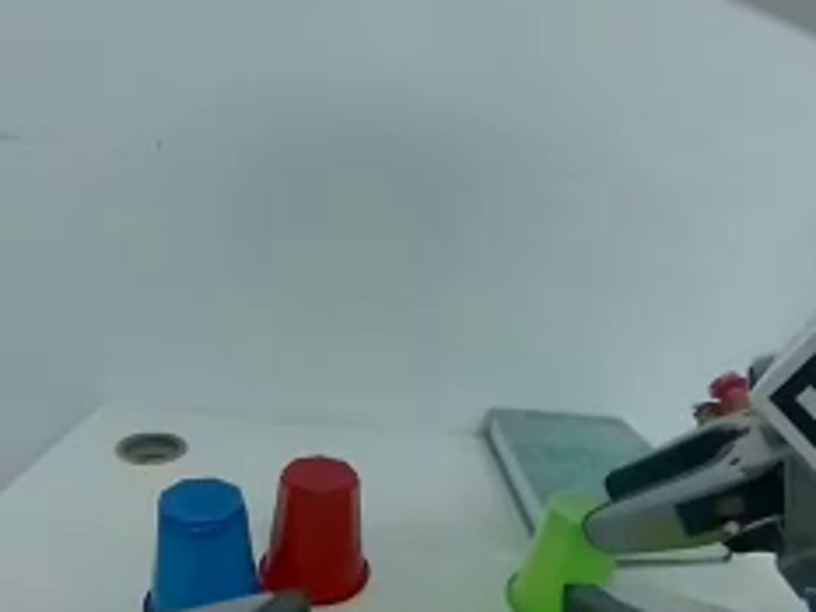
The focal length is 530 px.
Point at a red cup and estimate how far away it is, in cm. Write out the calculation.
Location: (313, 557)
Endpoints: (275, 520), (360, 539)
Span in the image = sqrt((360 - 275)**2 + (539 - 520)**2) = 87 px
Real span ~ 5.4 cm
Depth = focal length * real span / span in the image = 530 * 5.4 / 87 = 32.9 cm
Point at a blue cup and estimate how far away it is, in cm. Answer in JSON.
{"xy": [204, 550], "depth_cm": 25.5}
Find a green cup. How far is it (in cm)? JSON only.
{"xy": [562, 557], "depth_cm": 30.6}
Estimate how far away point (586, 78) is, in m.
0.53
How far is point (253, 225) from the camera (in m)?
0.52
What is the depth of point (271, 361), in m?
0.56
